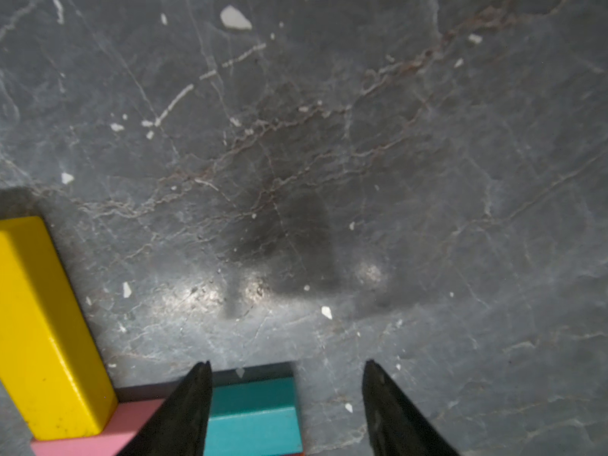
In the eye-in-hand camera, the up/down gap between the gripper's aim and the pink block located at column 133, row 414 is 39 mm down.
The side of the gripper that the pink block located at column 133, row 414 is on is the left.
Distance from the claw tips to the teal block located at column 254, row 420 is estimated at 40 mm.
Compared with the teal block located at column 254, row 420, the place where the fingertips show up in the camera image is higher.
